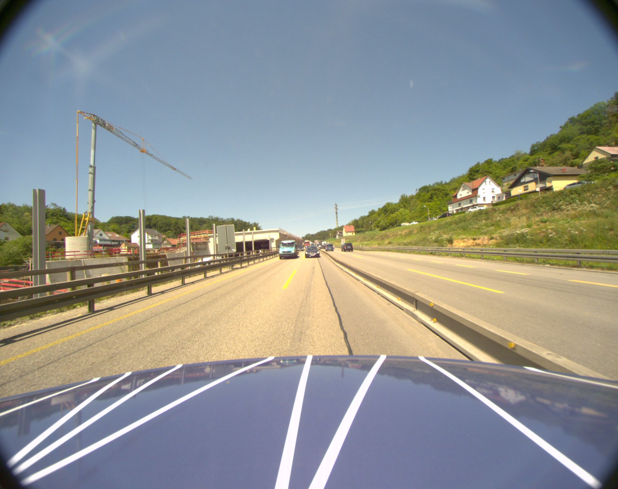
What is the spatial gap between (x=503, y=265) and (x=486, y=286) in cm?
829

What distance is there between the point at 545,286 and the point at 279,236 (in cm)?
5364

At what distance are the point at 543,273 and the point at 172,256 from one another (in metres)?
55.9

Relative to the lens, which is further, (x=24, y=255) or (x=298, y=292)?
(x=24, y=255)

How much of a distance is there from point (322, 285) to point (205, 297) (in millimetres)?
4371

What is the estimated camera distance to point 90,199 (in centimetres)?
4170

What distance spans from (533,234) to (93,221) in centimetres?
6445

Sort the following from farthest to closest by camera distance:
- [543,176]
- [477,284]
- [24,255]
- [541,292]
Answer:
[543,176] > [24,255] > [477,284] > [541,292]

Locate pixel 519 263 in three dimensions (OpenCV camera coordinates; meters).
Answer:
(13.30, 1.04, 13.78)

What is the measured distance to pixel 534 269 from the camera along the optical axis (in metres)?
11.6

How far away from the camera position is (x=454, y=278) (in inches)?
379

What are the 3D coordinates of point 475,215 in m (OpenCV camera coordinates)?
(31.63, -5.98, 41.60)

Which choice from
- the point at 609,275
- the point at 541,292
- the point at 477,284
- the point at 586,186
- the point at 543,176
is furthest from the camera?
the point at 543,176

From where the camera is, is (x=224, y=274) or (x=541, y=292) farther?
(x=224, y=274)

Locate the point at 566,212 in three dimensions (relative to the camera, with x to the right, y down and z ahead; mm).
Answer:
(31257, -4204, 26507)

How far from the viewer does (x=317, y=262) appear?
2000 centimetres

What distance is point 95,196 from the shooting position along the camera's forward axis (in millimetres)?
42490

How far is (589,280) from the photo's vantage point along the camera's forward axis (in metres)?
8.22

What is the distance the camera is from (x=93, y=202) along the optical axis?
4189cm

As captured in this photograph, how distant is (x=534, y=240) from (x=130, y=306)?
25535mm

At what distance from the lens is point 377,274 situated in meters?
11.4

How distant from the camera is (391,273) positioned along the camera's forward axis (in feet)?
37.6

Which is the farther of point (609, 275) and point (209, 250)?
point (209, 250)
